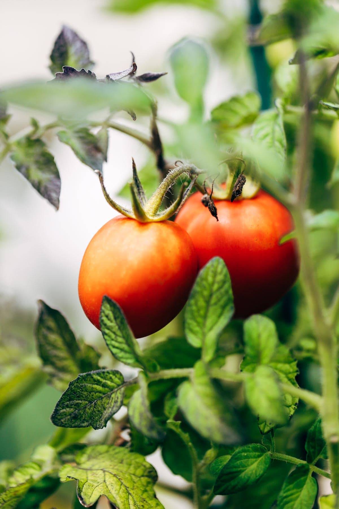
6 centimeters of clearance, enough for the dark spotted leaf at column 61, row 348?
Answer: yep
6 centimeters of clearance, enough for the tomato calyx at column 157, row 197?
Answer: yep
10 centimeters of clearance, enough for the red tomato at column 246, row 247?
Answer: yep
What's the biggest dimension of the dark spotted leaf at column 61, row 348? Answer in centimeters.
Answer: Probably 4.6 centimeters.
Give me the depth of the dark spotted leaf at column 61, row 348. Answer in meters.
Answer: Looks like 0.368 meters.
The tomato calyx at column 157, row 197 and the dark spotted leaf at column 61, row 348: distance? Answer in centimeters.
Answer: Around 10.0 centimeters, point to point.
